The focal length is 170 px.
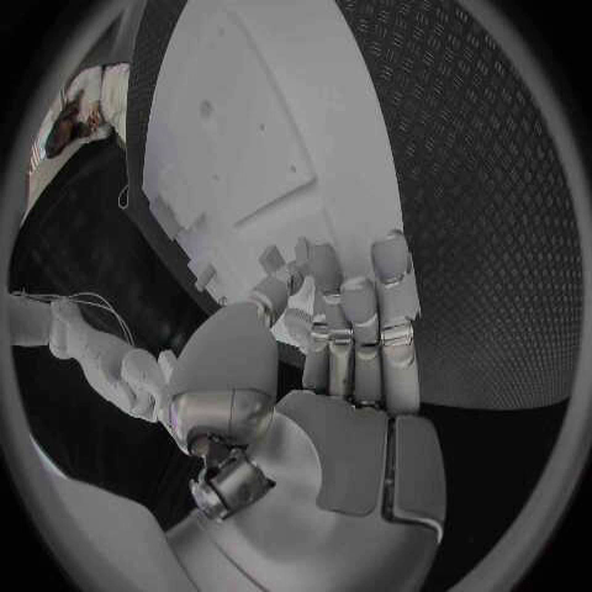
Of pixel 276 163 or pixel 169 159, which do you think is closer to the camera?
pixel 276 163

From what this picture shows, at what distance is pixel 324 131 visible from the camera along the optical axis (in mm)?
79

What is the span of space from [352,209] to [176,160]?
0.625 ft

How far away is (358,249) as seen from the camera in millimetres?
124

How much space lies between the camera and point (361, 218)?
0.348ft

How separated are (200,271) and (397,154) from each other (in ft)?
1.109

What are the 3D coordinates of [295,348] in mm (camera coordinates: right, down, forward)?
(-7, 91, 359)

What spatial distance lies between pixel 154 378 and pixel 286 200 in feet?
1.069

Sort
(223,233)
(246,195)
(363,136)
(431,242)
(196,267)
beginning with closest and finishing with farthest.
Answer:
(363,136)
(431,242)
(246,195)
(223,233)
(196,267)

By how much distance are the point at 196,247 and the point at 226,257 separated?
83mm

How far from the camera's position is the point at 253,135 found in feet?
0.293

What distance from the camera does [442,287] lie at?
0.353ft

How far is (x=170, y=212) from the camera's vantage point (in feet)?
0.633

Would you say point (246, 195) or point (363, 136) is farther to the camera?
point (246, 195)

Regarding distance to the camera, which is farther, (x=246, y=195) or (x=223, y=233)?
(x=223, y=233)

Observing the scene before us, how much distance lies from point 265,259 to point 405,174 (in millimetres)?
119

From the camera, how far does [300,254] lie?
12.3 centimetres

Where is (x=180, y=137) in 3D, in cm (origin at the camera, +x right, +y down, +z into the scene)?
(-11.6, -12.5, 11.0)

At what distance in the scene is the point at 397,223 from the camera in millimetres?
95

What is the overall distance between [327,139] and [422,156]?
0.057 metres

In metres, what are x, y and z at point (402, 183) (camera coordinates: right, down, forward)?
(0.064, -0.056, 0.081)

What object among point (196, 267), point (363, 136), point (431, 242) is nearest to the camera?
point (363, 136)

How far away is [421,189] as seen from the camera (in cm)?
7.7
